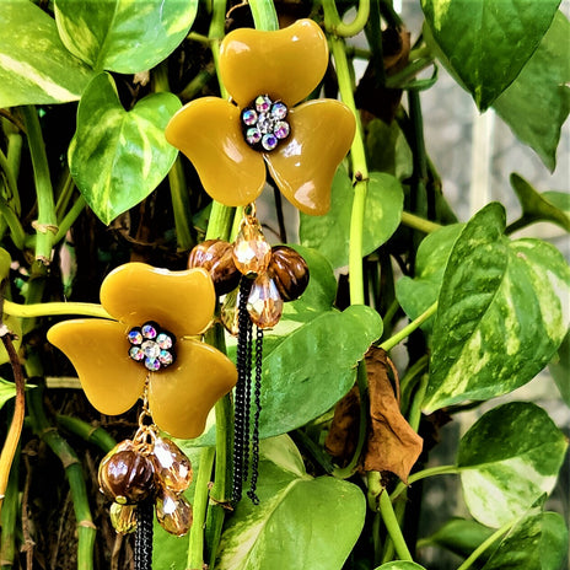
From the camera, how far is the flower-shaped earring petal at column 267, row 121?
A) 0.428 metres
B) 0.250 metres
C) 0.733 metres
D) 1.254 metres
B)
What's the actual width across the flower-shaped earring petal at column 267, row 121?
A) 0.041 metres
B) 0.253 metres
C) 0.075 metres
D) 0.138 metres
A)
